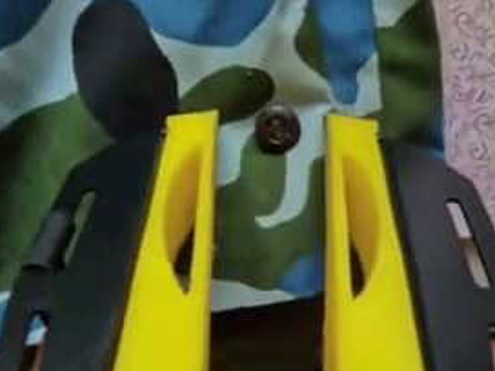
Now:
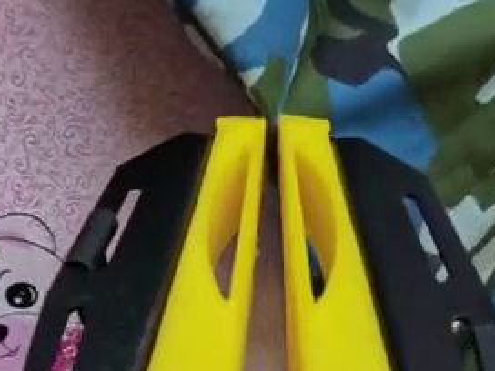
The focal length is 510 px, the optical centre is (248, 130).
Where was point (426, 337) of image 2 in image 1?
on the gripper
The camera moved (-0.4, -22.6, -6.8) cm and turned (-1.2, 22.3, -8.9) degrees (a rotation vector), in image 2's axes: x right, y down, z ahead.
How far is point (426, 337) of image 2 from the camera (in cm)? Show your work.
Same point in image 1: it moves with the camera, so can't triangulate
Depth by eye: about 7.2 cm
